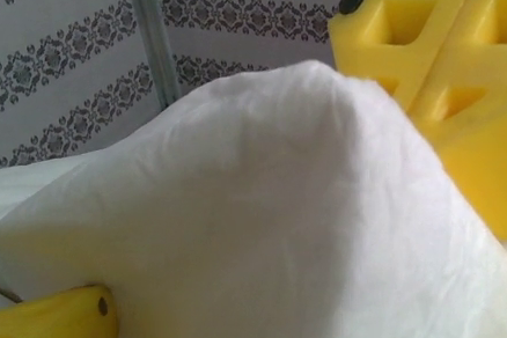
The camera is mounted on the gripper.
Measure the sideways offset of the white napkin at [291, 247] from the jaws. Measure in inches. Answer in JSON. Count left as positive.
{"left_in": 0.1}
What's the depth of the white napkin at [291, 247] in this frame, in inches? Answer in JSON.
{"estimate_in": 2.5}
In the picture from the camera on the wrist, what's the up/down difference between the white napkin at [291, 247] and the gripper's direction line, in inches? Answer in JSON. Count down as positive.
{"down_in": -1.2}
